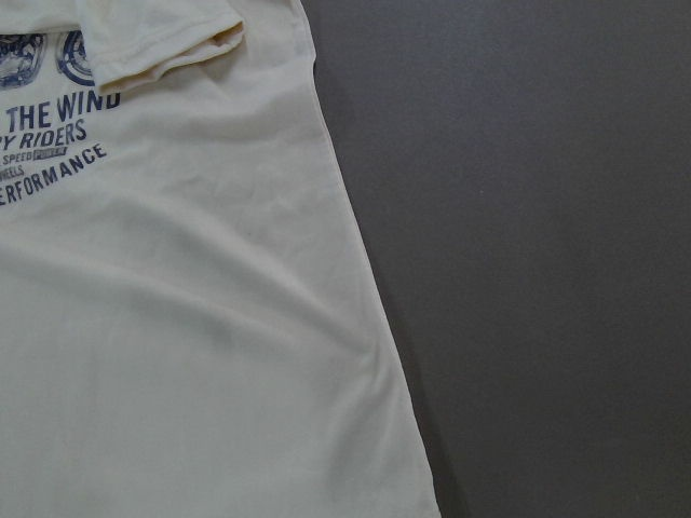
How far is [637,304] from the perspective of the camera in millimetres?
228

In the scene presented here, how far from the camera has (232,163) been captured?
271mm

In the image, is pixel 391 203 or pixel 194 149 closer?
pixel 391 203

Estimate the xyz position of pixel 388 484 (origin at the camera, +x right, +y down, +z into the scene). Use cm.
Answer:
(1.9, 10.3, 22.6)

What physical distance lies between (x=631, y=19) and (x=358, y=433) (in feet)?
0.818

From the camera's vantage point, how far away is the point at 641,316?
22.7cm

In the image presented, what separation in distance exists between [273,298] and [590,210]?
0.160 metres

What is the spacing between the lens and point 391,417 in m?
0.233

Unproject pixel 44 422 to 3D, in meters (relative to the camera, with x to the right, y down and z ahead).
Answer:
(-0.154, 0.084, 0.253)

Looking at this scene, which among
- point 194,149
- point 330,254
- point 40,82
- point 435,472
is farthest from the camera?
point 40,82

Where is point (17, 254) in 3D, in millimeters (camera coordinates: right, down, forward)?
(-181, -2, 274)

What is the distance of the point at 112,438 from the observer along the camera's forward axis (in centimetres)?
24.7

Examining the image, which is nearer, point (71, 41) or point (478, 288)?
point (478, 288)

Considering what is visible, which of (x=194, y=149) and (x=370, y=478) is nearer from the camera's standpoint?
(x=370, y=478)

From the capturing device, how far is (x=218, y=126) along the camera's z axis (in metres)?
0.277

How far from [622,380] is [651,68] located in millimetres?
155

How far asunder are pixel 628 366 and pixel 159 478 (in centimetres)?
22.6

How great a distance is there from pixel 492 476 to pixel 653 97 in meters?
0.198

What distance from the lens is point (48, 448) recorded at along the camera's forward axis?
0.250 metres

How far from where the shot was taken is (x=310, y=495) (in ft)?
0.757

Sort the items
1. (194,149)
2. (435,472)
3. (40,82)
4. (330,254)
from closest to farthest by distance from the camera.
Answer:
1. (435,472)
2. (330,254)
3. (194,149)
4. (40,82)

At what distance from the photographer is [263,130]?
0.272m
